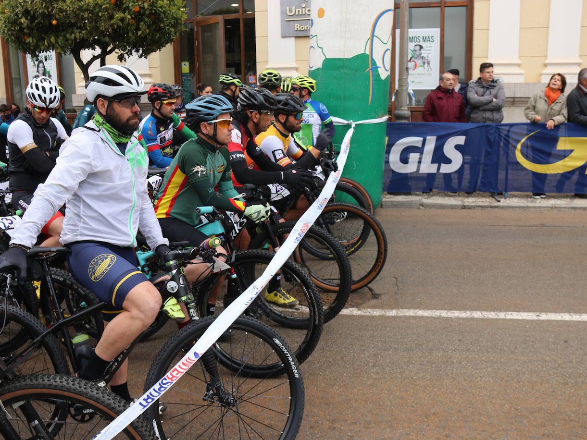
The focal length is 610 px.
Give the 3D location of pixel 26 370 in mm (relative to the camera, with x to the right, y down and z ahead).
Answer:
(-1606, 907, 3671)

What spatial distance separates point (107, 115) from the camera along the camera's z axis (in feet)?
10.7

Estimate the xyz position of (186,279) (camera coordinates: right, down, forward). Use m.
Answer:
(-0.56, 0.31, 3.21)

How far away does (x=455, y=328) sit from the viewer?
494 cm

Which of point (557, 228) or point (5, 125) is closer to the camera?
point (5, 125)

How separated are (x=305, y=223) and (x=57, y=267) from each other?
1759 millimetres

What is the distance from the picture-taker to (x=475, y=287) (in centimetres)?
593

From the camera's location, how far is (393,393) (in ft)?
12.9

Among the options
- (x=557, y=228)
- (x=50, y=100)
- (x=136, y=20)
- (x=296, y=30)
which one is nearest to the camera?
(x=50, y=100)

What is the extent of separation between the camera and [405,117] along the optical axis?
11.3m

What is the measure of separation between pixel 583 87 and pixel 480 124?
5.51 feet

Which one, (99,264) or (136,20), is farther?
(136,20)

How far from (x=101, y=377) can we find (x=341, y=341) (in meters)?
2.11

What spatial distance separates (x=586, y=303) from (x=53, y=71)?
15599 mm

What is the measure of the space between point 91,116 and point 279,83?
8.65 ft

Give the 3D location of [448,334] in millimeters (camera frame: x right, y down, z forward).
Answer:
(1214, 897, 4826)

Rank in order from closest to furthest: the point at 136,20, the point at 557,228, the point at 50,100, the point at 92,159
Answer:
1. the point at 92,159
2. the point at 50,100
3. the point at 557,228
4. the point at 136,20

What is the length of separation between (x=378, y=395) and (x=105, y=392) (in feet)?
6.60

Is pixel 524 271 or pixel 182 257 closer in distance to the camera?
pixel 182 257

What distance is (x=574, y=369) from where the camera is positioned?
422cm

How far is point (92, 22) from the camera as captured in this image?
957cm

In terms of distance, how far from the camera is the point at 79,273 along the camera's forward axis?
3.21 meters

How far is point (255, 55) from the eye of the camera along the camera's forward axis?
1560 cm
